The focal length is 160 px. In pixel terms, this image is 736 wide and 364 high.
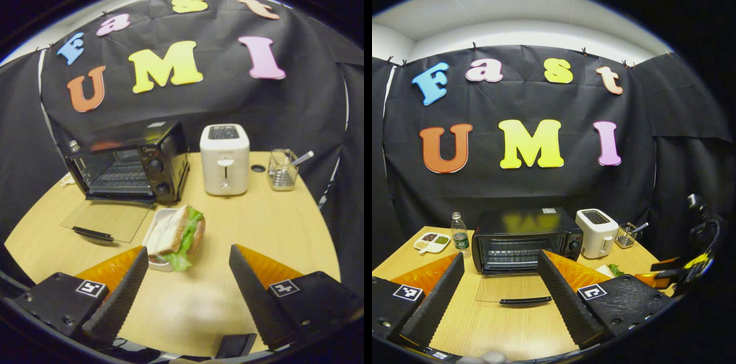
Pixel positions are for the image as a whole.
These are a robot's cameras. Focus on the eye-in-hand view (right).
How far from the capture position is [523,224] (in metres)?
0.46

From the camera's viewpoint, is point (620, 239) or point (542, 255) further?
point (620, 239)

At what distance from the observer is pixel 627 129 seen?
92.1 cm

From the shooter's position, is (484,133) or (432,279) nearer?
(432,279)

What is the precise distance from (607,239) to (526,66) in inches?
42.56

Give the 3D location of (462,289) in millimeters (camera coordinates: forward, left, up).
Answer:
(325, 241, -377)

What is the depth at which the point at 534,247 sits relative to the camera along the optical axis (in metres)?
0.56

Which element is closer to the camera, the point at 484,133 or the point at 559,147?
the point at 484,133

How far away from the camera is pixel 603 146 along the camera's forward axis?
2.924ft

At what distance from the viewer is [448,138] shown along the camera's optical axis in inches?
26.76

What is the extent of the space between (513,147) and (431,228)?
0.67 meters

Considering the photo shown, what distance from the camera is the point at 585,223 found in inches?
22.93

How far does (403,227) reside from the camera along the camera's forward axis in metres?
0.62

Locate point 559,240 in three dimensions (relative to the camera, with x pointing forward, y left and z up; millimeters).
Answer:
(466, -29, -199)

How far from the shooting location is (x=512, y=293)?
35.6 cm

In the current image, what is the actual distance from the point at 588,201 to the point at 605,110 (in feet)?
2.07

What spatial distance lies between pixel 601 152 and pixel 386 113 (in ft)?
4.22
